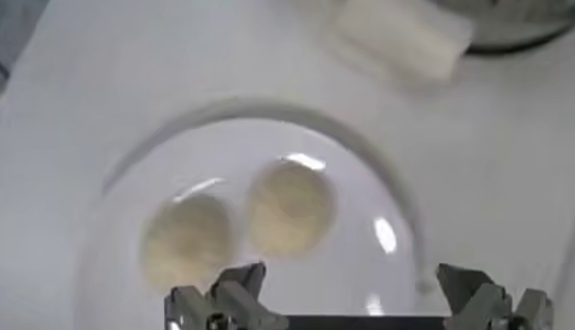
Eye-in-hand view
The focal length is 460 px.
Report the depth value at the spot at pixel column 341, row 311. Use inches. Estimated at 16.7 inches.
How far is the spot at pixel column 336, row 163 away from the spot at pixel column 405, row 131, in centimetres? Looks like 8.4 centimetres.
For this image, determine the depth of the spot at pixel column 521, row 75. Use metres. It's roughly 0.460 metres from the lens.
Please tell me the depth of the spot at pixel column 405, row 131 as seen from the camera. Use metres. 0.444 metres.
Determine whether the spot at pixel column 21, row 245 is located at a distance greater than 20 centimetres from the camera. yes
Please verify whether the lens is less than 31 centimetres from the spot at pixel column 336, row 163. no
